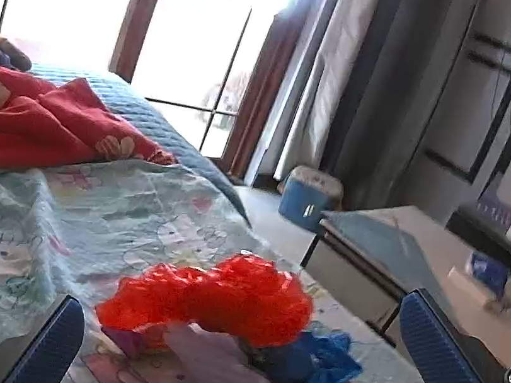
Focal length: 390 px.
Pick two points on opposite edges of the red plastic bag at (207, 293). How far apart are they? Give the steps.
Actual span ≈ 12.9 cm
Edge pixels: (120, 283), (312, 307)
Span in the image = √((312 − 120)² + (307 − 283)²) = 193 px
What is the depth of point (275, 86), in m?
2.110
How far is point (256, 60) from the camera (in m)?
2.025
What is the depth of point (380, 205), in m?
2.362
